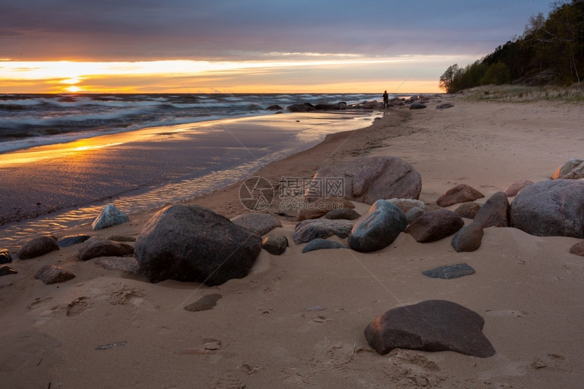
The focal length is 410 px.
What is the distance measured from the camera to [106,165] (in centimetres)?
927

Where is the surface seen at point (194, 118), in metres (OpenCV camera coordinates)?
(-5.90, -4.60, 24.92)

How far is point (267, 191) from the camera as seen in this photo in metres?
7.20

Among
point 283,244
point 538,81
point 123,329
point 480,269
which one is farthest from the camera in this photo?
point 538,81

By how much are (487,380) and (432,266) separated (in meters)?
1.45

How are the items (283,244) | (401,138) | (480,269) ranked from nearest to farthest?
1. (480,269)
2. (283,244)
3. (401,138)

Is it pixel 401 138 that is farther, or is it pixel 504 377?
pixel 401 138

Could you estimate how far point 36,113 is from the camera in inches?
979

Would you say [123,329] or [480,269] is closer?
[123,329]

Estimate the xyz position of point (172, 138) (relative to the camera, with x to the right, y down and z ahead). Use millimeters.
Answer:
(-4208, -1979, 14453)

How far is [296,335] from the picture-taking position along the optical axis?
2559 mm

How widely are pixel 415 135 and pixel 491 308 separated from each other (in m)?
11.0

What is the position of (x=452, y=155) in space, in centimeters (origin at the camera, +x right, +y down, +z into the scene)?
(340, -82, 870)

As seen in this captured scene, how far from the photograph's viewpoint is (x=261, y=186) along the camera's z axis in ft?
24.7

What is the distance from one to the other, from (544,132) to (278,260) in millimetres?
10018

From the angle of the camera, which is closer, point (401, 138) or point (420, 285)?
point (420, 285)

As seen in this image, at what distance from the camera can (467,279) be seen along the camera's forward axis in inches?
122

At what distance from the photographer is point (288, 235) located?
445cm

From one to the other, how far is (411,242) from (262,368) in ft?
7.19

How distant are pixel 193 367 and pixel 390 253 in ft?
7.01

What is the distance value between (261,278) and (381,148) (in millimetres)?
7851

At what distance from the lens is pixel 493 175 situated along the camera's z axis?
22.0 feet

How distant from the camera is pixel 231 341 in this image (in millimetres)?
2516
